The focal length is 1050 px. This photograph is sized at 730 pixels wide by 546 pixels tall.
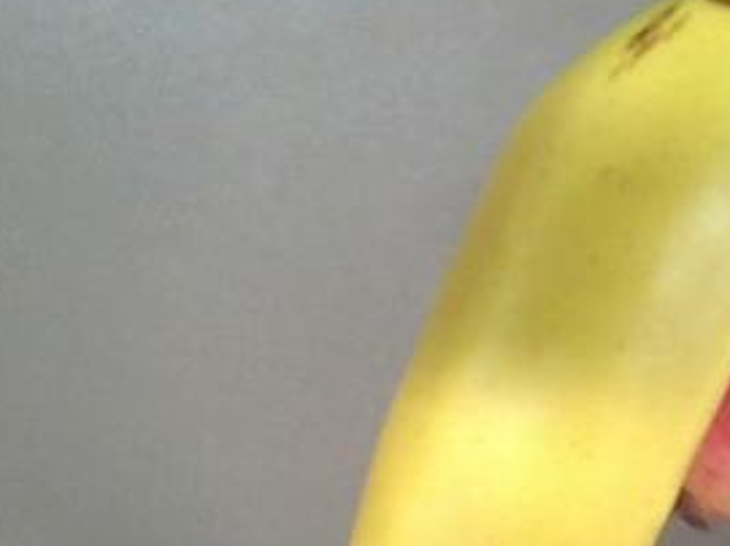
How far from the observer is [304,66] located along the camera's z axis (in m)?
0.364

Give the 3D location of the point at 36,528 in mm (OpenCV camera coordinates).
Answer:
(-124, 98, 408)

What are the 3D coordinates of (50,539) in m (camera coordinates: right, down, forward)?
(-0.119, 0.102, 0.408)

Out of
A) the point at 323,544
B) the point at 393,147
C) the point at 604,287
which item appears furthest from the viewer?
the point at 323,544

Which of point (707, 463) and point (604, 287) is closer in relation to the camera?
point (604, 287)

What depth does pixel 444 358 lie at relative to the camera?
0.398ft

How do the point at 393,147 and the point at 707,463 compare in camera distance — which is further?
the point at 393,147

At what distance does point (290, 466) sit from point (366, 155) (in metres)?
0.115

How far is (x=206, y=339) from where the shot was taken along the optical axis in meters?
0.384

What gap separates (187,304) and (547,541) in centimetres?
28.0

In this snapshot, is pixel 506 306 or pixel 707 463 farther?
pixel 707 463

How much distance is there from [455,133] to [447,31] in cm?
3.3

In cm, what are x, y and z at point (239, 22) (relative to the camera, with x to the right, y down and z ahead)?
(-4.0, -8.1, 36.6)

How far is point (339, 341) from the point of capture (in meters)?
0.375

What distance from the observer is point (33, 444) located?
403mm

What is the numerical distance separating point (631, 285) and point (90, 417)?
318mm

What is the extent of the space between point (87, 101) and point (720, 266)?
304 millimetres

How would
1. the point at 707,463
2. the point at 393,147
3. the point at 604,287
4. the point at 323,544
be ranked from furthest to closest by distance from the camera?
the point at 323,544 > the point at 393,147 > the point at 707,463 > the point at 604,287

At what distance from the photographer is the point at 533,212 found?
0.117 m

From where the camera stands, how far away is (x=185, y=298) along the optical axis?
38.3 centimetres

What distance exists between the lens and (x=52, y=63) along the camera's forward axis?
38.0cm

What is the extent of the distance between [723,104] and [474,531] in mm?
54

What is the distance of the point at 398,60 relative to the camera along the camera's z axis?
35.8cm
